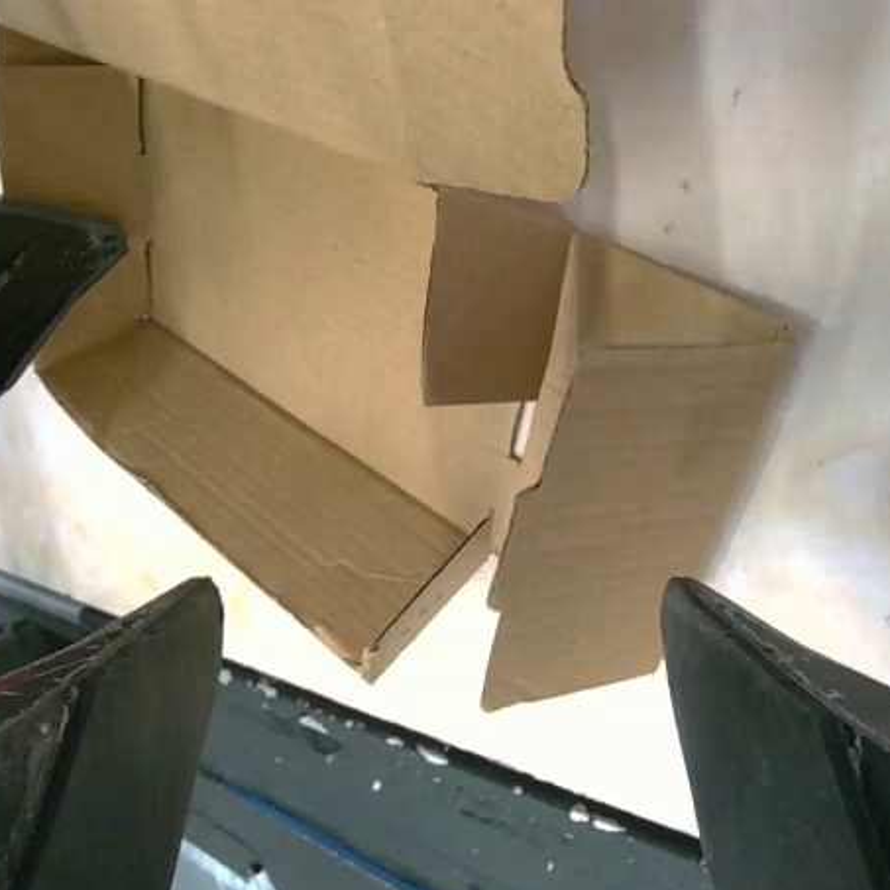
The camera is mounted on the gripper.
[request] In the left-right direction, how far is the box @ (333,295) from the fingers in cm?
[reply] left 3.4
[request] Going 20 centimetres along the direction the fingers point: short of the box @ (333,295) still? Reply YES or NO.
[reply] NO.
